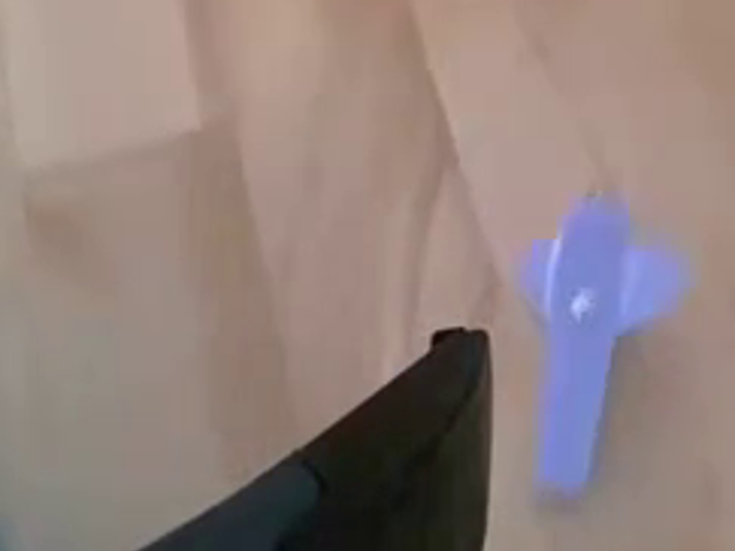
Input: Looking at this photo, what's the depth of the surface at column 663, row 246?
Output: roughly 20.1 cm
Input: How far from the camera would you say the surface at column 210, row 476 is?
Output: roughly 20.0 cm
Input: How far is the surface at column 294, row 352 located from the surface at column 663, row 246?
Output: roughly 8.0 cm
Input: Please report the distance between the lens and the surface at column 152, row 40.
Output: roughly 23.8 cm
